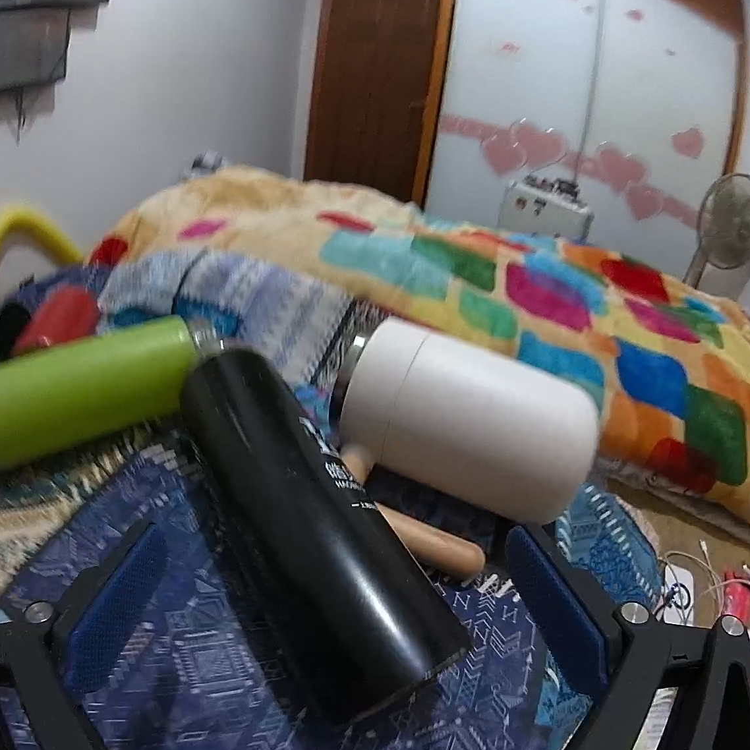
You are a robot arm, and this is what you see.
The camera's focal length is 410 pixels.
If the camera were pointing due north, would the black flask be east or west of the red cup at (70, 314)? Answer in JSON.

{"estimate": "east"}

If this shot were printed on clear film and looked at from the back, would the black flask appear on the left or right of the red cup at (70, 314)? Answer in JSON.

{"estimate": "left"}

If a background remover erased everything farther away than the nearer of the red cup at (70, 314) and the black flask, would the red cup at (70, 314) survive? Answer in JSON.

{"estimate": "no"}

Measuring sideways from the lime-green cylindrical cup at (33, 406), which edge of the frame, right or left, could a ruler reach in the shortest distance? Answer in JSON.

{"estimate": "left"}

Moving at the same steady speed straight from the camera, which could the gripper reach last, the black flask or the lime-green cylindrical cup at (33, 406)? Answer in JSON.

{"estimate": "the lime-green cylindrical cup"}

